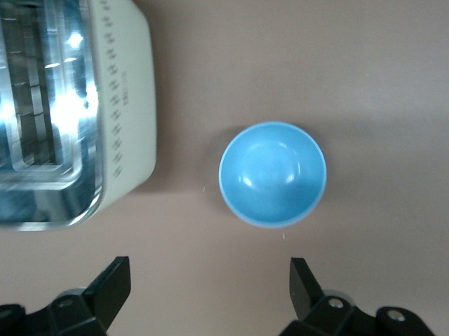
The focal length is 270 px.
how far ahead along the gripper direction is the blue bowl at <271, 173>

approx. 21.1 centimetres

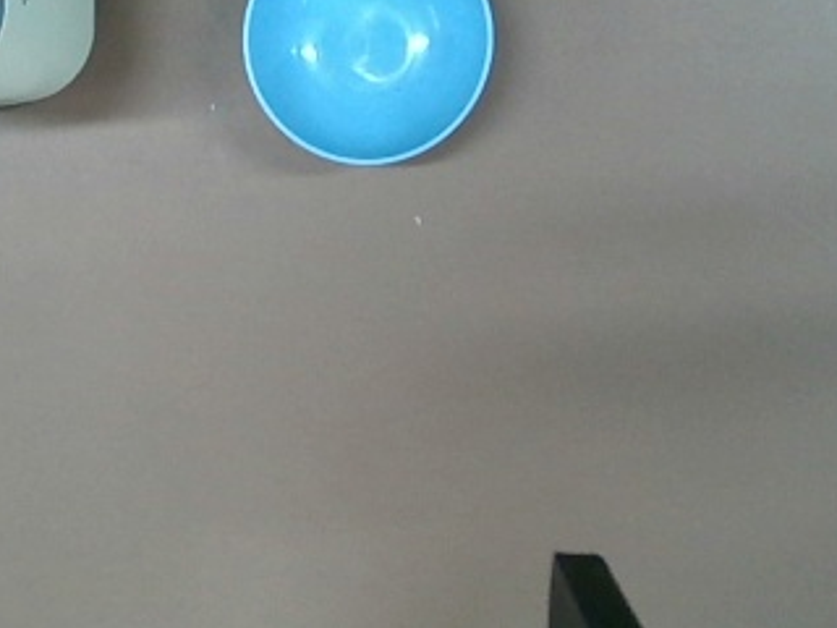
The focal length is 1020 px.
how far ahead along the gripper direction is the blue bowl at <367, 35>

approx. 42.5 centimetres

